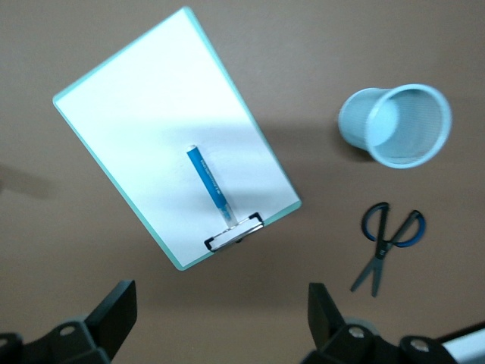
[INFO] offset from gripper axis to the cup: Right 223 mm and up 111 mm.
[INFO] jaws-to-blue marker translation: Left 45 mm, up 49 mm and forward 252 mm.
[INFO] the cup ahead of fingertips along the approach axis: 236 mm.
